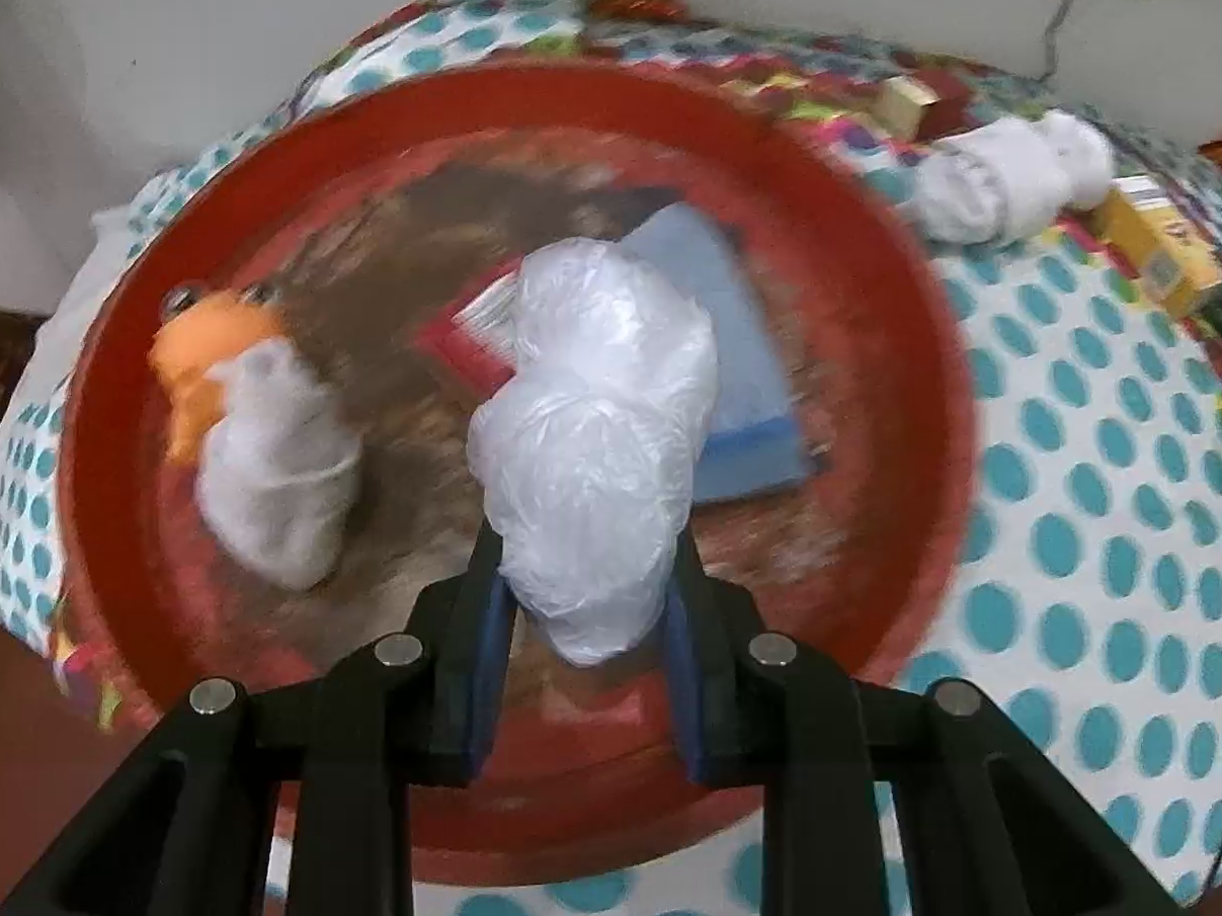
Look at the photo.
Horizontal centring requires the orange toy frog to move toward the right.
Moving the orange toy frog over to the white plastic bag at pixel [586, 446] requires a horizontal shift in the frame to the right.
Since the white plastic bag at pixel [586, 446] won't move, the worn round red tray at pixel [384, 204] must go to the right in the image to meet it.
